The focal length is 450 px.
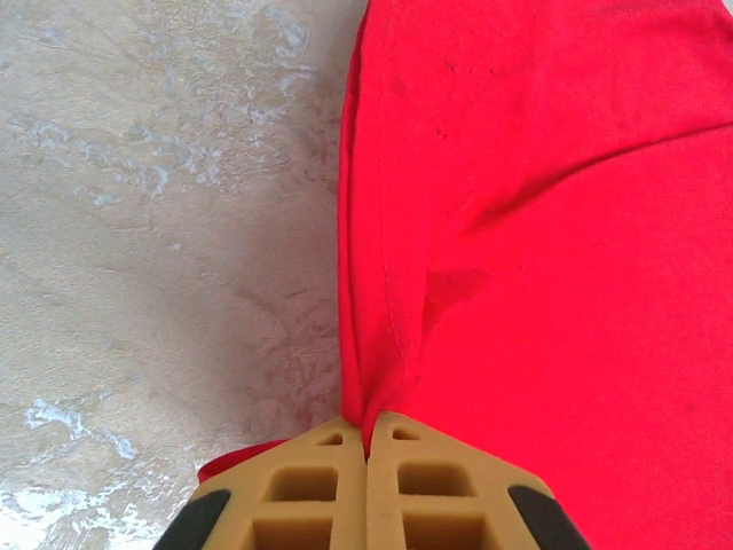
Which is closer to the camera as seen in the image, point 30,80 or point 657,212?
point 30,80

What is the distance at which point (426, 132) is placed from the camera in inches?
8.50

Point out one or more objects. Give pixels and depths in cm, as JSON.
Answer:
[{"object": "red hem", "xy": [369, 426], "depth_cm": 8.4}]

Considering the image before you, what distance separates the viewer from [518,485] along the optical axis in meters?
0.064

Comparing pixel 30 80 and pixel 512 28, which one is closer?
pixel 30 80

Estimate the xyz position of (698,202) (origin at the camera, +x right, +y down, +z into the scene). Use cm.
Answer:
(21.1, -4.4, 27.7)

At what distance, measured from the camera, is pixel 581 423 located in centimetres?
23.3

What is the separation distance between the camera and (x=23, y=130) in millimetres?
160

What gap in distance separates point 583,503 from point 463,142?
196 mm

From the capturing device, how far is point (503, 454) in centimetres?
21.5

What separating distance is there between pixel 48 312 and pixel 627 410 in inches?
11.02

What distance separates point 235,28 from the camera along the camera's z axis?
194mm

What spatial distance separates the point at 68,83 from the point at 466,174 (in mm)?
174

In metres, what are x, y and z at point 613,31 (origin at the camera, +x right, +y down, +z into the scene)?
(0.152, -0.146, 0.268)

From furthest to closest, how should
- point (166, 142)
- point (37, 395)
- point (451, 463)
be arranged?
point (166, 142)
point (37, 395)
point (451, 463)

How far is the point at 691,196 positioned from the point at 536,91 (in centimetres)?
12.6

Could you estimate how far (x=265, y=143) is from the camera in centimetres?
19.4

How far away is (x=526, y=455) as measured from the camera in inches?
8.64
